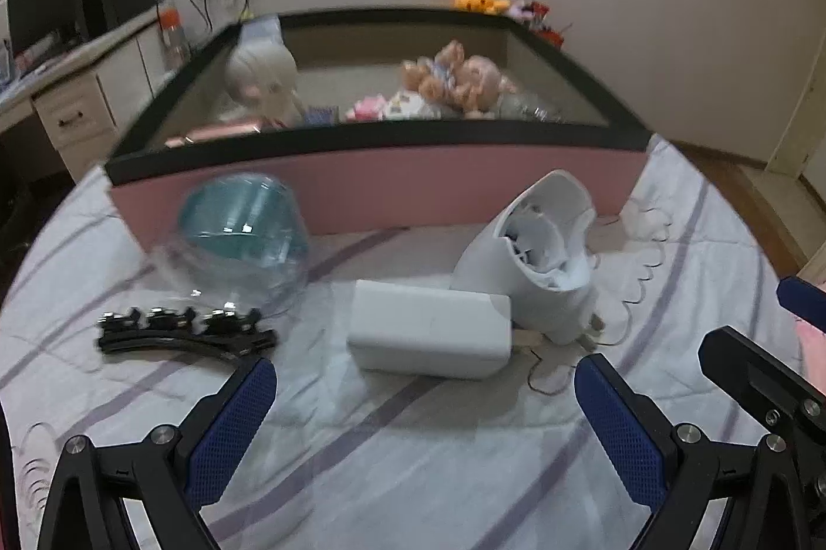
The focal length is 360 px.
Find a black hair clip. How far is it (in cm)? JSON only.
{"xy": [229, 336], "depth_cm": 12.0}
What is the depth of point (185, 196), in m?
0.123
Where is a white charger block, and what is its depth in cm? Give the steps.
Location: (402, 328)
Opposite edges: (350, 323), (511, 341)
Apparent size = √((511 − 350)² + (341 − 323)²) = 162 px
True size ≈ 4.7 cm
Depth = focal length × true size / apparent size = 360 × 4.7 / 162 = 10.4 cm
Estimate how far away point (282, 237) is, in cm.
12.1
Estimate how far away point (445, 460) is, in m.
0.104
